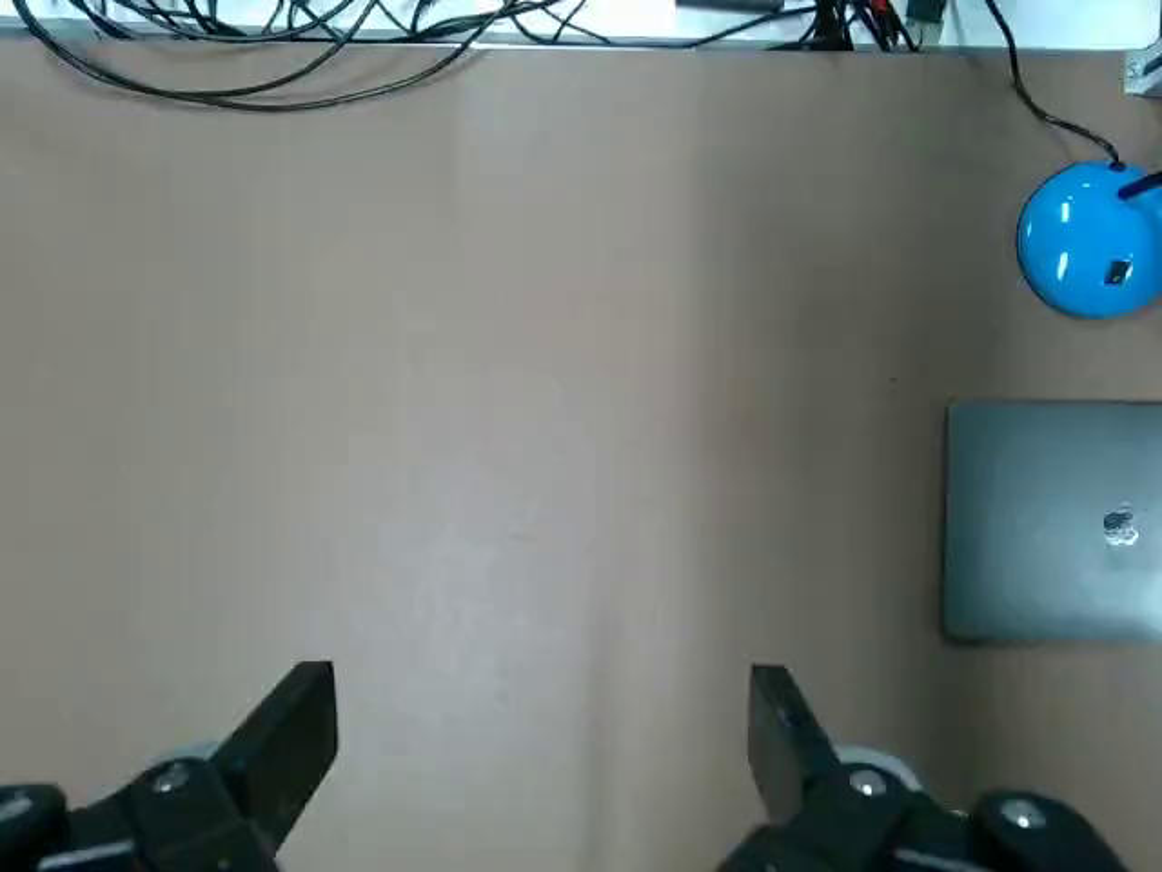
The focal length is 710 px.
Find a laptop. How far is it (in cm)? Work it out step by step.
Pixel: (1055, 482)
Edge pixels: (1052, 404), (1052, 640)
Apparent size = 640 - 404 = 236 px
Real size ≈ 21.5 cm
Depth = focal length · real size / apparent size = 710 · 21.5 / 236 = 64.7 cm
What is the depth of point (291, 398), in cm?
65.6
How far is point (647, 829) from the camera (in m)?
0.646
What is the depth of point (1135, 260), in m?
0.606
